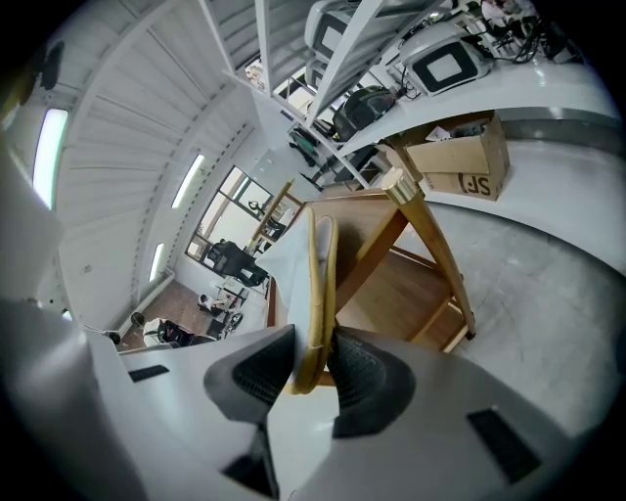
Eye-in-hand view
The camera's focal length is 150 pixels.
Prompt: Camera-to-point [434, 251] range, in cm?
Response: 14cm

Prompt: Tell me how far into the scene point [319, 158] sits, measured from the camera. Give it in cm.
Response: 358cm

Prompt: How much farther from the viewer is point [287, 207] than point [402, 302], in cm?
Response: 396cm

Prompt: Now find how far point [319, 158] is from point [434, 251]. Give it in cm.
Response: 432cm

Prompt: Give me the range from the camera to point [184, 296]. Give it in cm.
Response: 392cm

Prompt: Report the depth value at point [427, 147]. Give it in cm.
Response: 47cm

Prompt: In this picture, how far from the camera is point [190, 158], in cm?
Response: 221cm

